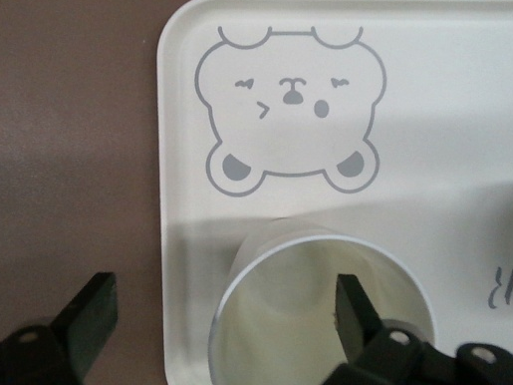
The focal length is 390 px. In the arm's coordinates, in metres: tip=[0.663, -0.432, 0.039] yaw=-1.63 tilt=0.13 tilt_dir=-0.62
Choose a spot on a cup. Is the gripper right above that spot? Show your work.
Cup: pixel (272, 334)
Spot straight below the gripper: (225, 296)
Error right in the image ≈ 0.023 m
Error up in the image ≈ -0.034 m
Image right, in the arm's axes = (cos(yaw), sin(yaw)) = (cos(-1.63), sin(-1.63)) = (-0.059, -0.998)
Image up, in the arm's axes = (-sin(yaw), cos(yaw)) = (0.998, -0.059)
Move = error right · image right + error up · image up = 0.023 · (-0.059, -0.998) + (-0.034) · (0.998, -0.059) = (-0.035, -0.021) m
New position = tip + move = (0.663, -0.432) + (-0.035, -0.021) = (0.628, -0.453) m
Distance to move = √((-0.035)² + (-0.021)²) = 0.041 m
Lined up (within 0.02 m)? 0.041 ≥ 0.02, so no
